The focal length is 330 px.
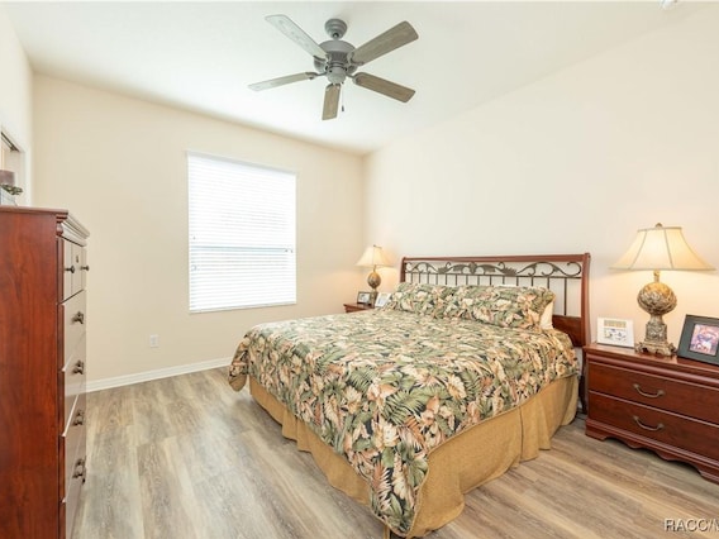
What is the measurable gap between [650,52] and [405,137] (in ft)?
7.70

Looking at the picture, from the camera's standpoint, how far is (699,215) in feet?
7.21

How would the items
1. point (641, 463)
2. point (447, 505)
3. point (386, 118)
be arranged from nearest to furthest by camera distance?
point (447, 505), point (641, 463), point (386, 118)

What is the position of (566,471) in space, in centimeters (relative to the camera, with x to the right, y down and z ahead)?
(117, 115, 192)

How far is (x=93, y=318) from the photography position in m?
3.03

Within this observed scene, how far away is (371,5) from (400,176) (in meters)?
2.36

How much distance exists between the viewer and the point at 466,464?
167cm

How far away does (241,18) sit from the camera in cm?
216

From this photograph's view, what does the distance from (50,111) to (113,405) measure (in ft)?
8.37

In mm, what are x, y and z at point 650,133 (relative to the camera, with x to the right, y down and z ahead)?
(2030, -952, 2386)

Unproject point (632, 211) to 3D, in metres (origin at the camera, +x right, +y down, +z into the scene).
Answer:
(1.98, -0.42, 2.47)

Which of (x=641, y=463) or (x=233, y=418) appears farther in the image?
(x=233, y=418)

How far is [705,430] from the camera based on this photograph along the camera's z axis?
73.2 inches

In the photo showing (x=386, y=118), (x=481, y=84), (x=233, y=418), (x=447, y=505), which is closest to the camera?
(x=447, y=505)

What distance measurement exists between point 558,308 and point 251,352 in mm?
2593

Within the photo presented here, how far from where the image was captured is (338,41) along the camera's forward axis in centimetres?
210

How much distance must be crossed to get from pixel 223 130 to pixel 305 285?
2.06 m

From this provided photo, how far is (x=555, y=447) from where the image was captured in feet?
7.17

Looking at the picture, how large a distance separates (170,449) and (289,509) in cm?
98

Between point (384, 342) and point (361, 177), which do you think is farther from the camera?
point (361, 177)

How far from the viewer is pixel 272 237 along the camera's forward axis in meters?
4.15

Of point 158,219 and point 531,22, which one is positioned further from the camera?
point 158,219

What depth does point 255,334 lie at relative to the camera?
8.68 ft
